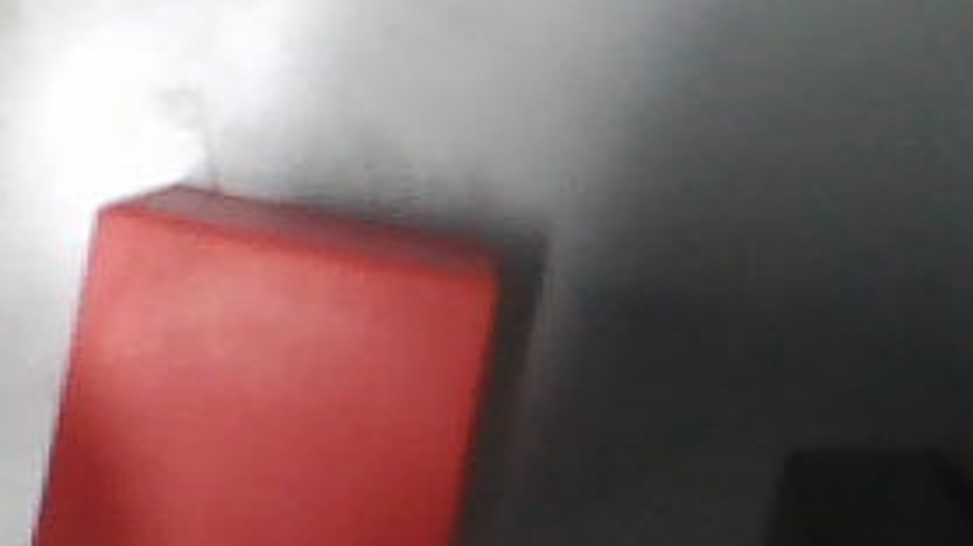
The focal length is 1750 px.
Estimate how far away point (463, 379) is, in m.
0.147
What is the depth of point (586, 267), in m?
0.184
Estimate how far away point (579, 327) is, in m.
0.184
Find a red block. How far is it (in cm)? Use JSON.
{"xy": [278, 365], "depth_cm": 14.9}
